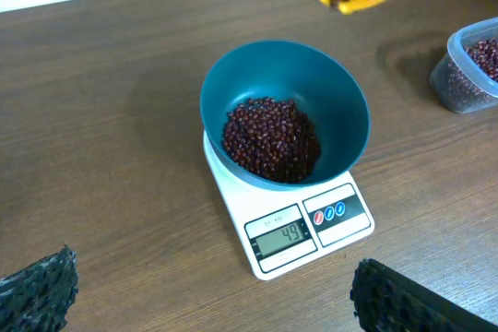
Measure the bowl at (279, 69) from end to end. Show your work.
Actual size ≈ 16.5 cm
Endpoints: (207, 132), (362, 93)
Size in the image = sqrt((362 - 207)^2 + (132 - 93)^2) = 160 px
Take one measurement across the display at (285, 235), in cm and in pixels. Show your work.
Actual size ≈ 5.0 cm
Endpoints: (259, 247), (300, 229)
Size in the image = sqrt((300 - 259)^2 + (247 - 229)^2) = 45 px
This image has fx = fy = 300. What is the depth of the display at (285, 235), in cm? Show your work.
Depth = focal length * actual size / size in the image = 300 * 5.0 / 45 = 33.3 cm
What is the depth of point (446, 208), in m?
0.38
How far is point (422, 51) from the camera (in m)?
0.49
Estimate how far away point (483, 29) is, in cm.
42.4
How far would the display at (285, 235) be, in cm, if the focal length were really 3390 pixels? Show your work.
Depth = focal length * actual size / size in the image = 3390 * 5.0 / 45 = 376.7 cm
